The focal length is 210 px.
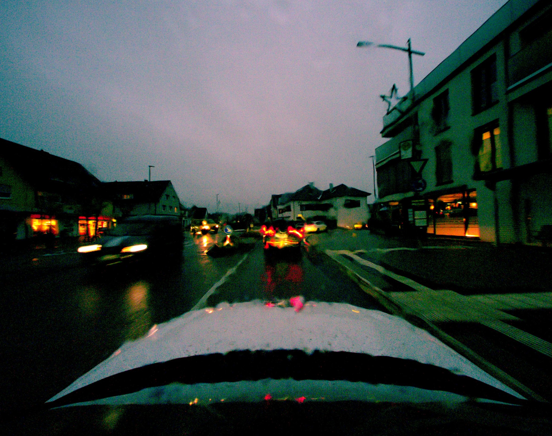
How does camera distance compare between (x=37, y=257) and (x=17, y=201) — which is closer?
(x=37, y=257)

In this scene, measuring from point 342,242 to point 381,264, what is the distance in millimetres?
7231

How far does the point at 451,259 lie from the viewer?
6.42 meters

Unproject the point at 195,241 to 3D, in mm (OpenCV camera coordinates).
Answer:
(-6241, 1777, 16632)

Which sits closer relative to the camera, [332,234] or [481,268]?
[481,268]

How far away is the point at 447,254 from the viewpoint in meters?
7.27

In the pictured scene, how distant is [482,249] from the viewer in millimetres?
7965

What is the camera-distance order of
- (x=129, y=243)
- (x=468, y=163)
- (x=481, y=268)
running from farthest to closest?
(x=468, y=163) → (x=129, y=243) → (x=481, y=268)

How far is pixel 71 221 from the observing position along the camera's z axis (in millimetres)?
28726

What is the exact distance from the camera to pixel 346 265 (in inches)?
252

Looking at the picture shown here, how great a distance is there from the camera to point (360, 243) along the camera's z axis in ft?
40.1

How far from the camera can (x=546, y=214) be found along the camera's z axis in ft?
27.0

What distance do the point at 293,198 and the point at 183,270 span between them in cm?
4863

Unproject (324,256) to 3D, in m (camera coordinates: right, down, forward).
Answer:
(2.08, 1.61, 9.08)

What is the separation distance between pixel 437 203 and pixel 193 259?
14.9 metres

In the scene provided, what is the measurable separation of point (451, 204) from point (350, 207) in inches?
1451

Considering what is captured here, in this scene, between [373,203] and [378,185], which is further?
[373,203]

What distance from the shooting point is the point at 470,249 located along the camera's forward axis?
26.5 feet

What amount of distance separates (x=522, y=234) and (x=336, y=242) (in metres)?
8.21

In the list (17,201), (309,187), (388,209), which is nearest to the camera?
(388,209)

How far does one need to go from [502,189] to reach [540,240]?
2.60m

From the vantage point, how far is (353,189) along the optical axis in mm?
50212

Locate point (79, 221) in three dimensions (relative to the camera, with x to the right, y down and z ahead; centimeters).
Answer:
(-2722, 42, 2986)
